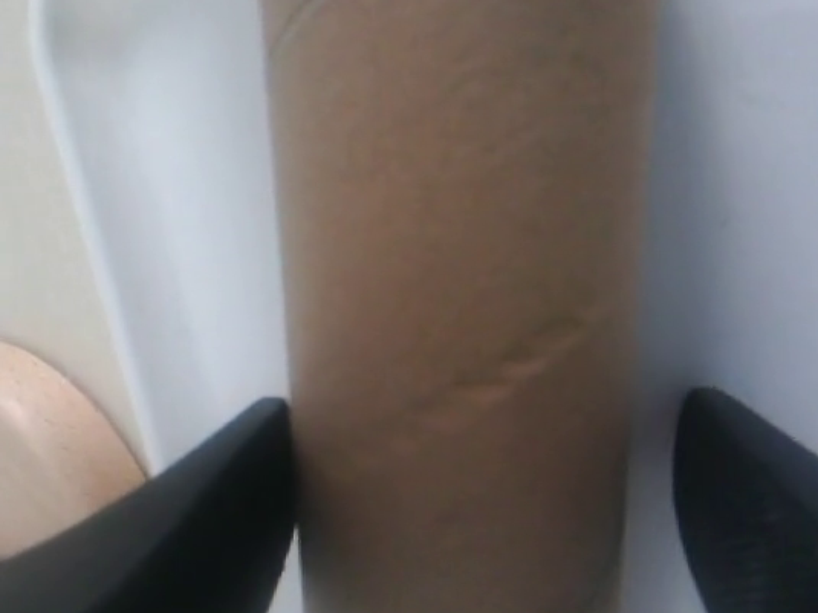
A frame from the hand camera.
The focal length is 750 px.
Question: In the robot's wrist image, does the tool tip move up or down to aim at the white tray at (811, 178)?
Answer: up

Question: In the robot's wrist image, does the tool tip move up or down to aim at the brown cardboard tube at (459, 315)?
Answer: up

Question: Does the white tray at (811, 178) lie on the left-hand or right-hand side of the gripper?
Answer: right

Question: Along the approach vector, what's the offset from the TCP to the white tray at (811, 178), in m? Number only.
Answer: 0.012

